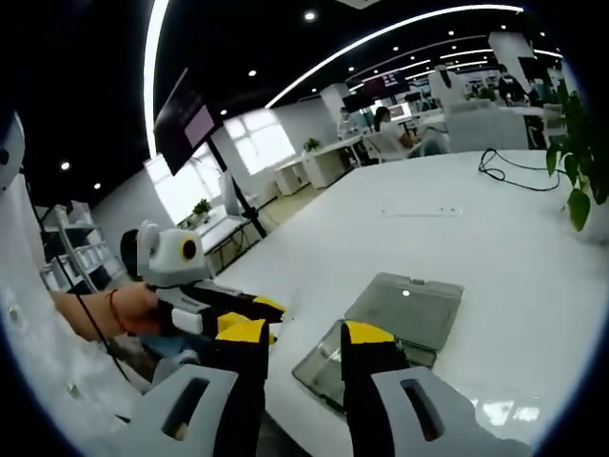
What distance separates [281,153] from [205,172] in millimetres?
2239

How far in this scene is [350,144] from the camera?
136.71 inches

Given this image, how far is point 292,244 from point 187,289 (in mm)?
523

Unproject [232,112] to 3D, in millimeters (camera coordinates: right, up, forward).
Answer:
(-2032, 3373, 4673)

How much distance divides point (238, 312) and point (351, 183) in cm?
96.6

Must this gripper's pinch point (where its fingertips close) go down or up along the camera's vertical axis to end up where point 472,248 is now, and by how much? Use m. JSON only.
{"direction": "up", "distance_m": 0.031}

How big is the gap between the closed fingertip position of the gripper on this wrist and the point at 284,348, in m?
0.263

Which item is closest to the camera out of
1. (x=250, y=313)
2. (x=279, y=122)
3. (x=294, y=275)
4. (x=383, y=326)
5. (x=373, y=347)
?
(x=373, y=347)

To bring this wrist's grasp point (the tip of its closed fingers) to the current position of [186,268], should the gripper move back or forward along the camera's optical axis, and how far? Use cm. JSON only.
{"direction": "forward", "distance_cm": 7.7}

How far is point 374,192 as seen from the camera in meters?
0.787

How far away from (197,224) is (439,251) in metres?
3.220

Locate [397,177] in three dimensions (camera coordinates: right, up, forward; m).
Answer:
(0.416, 0.250, 0.818)

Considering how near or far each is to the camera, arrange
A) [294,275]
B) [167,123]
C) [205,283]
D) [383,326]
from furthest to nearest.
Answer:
[167,123], [294,275], [383,326], [205,283]

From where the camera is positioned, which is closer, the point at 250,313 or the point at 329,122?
the point at 250,313

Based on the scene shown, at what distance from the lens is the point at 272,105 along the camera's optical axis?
518.4 cm

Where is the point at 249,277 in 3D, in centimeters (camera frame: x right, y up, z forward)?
(-18.5, -14.9, 64.5)

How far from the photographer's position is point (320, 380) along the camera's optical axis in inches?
9.63

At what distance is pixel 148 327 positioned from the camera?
0.178 metres

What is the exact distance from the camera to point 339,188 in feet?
3.500

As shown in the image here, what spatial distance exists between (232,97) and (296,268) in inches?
201.27

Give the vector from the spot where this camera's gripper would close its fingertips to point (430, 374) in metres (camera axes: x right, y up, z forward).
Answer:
(0.039, 0.013, -0.079)

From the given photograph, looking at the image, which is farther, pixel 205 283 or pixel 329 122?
pixel 329 122

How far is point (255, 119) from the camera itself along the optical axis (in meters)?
5.021

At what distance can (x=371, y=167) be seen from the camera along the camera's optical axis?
1.159 metres

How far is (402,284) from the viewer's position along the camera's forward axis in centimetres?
31.1

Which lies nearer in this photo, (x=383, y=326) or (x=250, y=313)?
(x=250, y=313)

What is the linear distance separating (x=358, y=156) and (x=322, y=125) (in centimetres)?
300.6
